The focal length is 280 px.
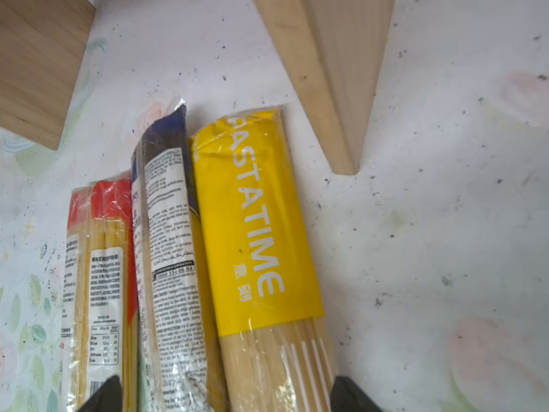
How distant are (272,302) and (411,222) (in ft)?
0.298

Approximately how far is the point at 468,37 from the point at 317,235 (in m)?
0.135

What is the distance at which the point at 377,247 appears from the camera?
0.177 meters

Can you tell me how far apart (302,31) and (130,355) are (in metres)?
0.238

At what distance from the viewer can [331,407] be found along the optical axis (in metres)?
0.091

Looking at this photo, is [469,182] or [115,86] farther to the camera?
[115,86]

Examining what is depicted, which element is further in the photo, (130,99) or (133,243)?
(130,99)

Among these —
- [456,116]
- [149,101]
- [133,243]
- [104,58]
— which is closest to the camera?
[456,116]

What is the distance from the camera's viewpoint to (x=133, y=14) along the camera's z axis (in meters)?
0.338

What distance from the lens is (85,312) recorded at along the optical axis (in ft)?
0.699

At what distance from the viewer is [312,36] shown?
0.091m

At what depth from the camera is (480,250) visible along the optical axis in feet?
0.528

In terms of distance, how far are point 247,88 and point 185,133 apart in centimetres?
6.7

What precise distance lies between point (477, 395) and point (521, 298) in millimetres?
48

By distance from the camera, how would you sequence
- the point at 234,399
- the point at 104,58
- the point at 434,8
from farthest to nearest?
the point at 104,58 > the point at 434,8 > the point at 234,399

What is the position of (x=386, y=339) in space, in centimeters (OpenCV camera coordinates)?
(6.2, 7.1, 16.3)

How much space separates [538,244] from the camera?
0.155 metres

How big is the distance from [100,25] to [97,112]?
13.0 cm

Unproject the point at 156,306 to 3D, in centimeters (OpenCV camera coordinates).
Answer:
(-8.0, 6.4, 17.0)

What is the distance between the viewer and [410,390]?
153 mm

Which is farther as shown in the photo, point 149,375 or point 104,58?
point 104,58

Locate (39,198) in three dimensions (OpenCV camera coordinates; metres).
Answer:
(-0.325, -0.011, 0.335)

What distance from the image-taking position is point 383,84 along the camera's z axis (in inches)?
7.95
